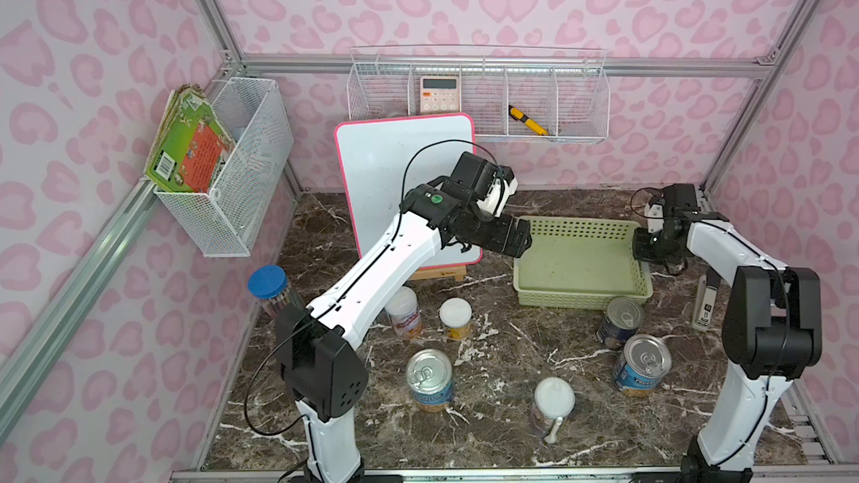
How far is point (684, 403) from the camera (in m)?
0.851
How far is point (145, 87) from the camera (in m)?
0.733
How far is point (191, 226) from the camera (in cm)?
75.5
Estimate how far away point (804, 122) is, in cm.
92.3
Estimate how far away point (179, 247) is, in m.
0.804
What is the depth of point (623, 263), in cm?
104.9
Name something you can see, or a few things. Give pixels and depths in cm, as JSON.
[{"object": "small yellow white-lid can", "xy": [456, 314], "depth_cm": 90.7}, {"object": "blue lid pencil jar", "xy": [269, 284], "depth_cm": 80.1}, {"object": "red white lidded can", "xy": [403, 311], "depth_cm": 86.3}, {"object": "yellow can white lid spoon", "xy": [553, 396], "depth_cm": 73.3}, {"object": "grey black stapler", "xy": [704, 305], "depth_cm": 94.7}, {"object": "dark navy tin can", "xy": [622, 316], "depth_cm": 86.2}]
